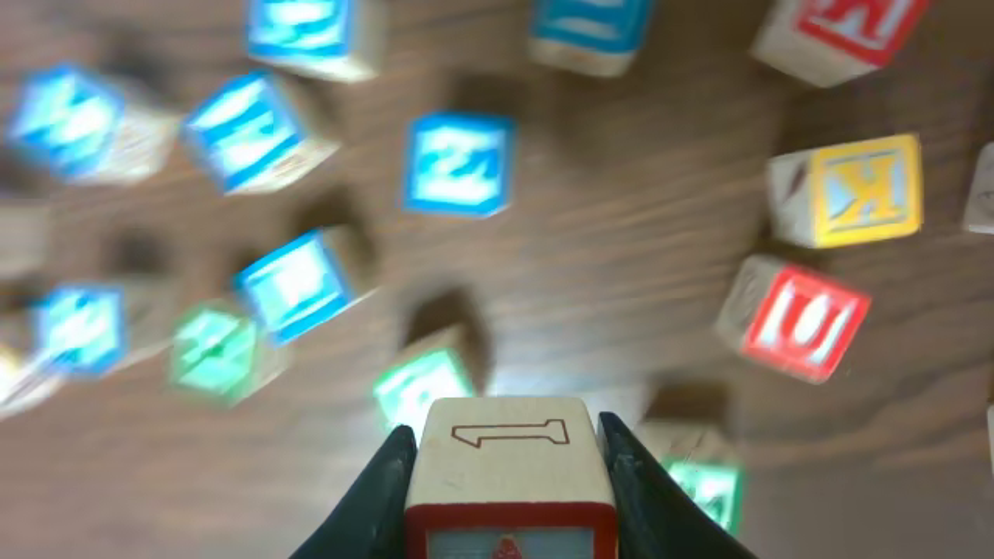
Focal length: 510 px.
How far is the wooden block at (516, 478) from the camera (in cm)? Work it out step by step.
True span: about 2.9 cm
Endpoints: (412, 478), (608, 478)
Apparent span = 608 - 412 = 196 px
Distance from the camera = focal length * true span / apparent span = 510 * 2.9 / 196 = 7.5 cm
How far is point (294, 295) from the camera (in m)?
0.182
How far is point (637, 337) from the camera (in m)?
0.201
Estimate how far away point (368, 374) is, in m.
0.217
